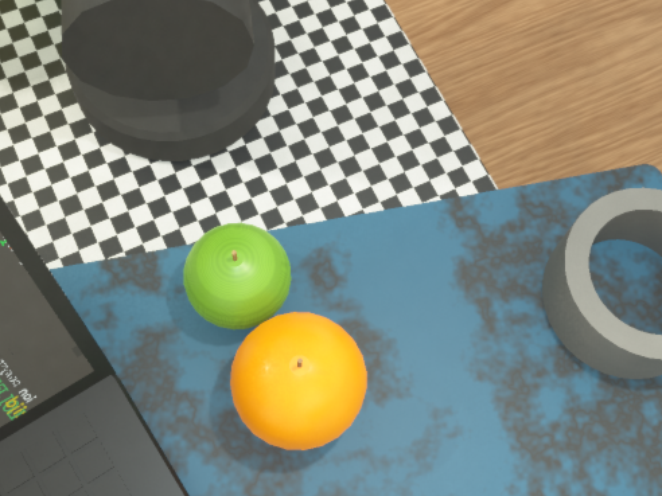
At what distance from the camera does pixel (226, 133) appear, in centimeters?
55.6
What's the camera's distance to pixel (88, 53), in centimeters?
46.6
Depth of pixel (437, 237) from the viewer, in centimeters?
56.0
